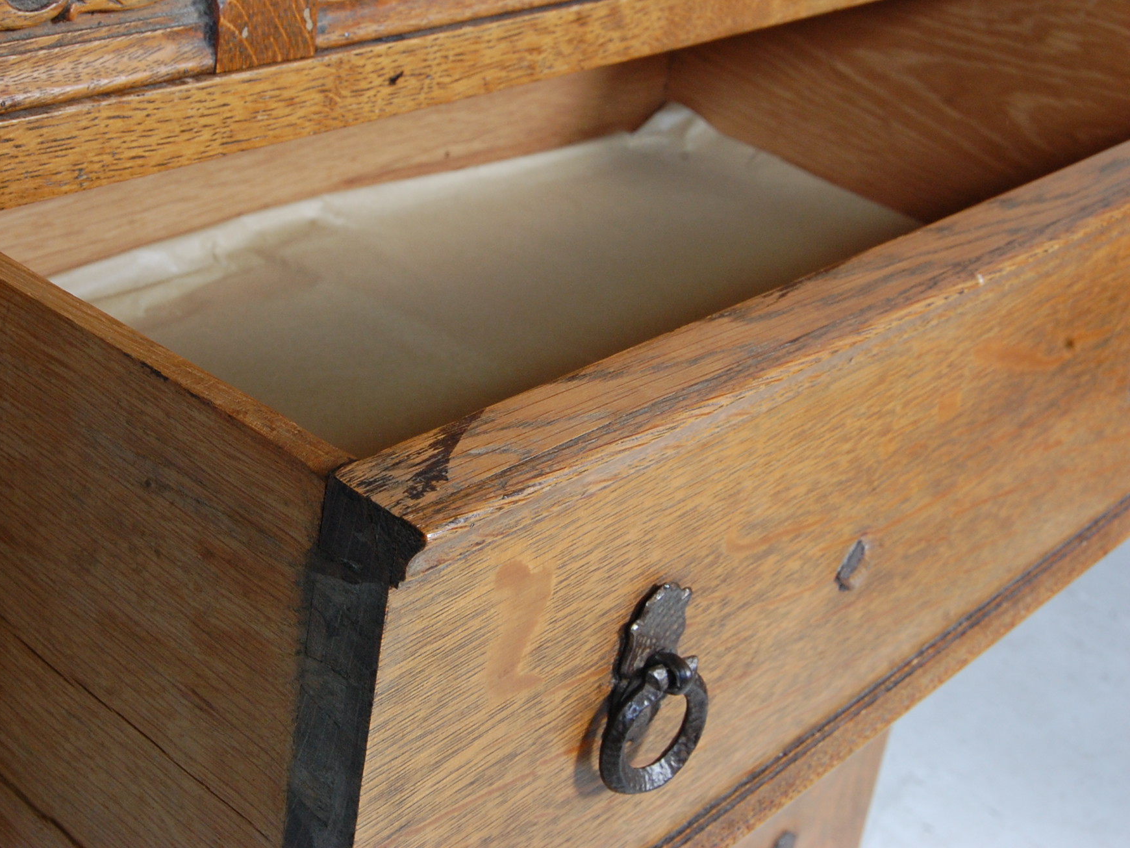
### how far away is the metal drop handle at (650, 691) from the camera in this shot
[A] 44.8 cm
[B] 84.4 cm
[B]

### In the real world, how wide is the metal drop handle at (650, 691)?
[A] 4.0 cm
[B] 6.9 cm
[A]

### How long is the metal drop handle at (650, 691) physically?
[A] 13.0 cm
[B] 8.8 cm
[B]

